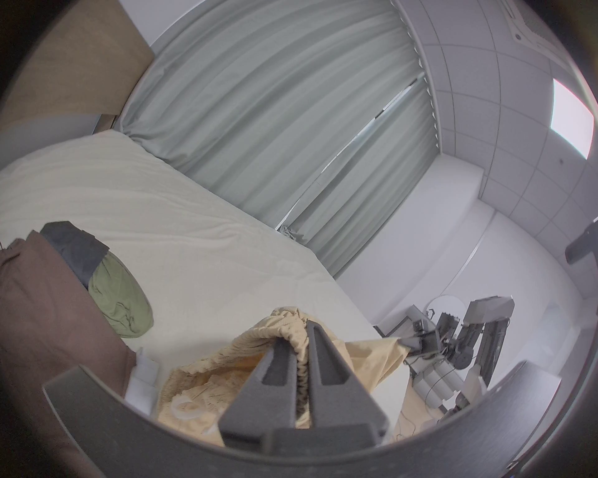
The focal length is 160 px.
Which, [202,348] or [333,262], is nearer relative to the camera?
[202,348]

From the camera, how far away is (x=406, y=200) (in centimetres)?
209.3

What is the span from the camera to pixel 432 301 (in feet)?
6.112

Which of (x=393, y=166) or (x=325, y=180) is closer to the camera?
(x=325, y=180)

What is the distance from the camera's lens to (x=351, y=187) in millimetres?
1512

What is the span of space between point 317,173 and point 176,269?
4.071ft

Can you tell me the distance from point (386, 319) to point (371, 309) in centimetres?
28.7

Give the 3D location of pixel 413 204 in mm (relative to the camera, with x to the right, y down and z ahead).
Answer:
(1675, -512, 2042)

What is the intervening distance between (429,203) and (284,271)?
237.9cm

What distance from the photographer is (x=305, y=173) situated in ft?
4.113

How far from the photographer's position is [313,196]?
4.656ft

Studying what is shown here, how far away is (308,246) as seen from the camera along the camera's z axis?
182.1cm

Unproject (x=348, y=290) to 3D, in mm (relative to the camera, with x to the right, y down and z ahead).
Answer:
(726, 747, 2246)

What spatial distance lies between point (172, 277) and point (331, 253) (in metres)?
1.818

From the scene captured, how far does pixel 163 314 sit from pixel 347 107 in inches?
62.72

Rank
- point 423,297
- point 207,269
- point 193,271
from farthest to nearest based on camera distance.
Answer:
point 423,297, point 207,269, point 193,271

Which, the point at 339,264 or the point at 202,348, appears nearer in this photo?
the point at 202,348

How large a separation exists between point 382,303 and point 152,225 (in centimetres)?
251.2

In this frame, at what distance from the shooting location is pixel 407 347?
0.856 ft

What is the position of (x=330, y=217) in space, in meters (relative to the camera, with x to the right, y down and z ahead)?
(0.321, -0.230, 1.634)

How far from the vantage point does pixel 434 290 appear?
6.017ft

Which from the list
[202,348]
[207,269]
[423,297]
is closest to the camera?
[202,348]

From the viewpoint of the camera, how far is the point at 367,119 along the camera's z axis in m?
1.177
